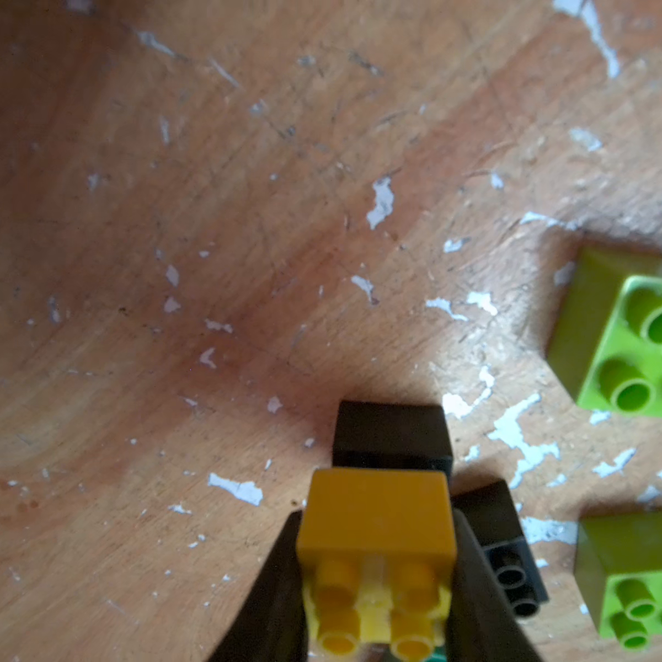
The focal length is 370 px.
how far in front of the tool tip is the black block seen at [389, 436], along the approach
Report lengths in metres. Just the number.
0.012
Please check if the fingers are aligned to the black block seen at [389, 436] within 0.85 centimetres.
nope
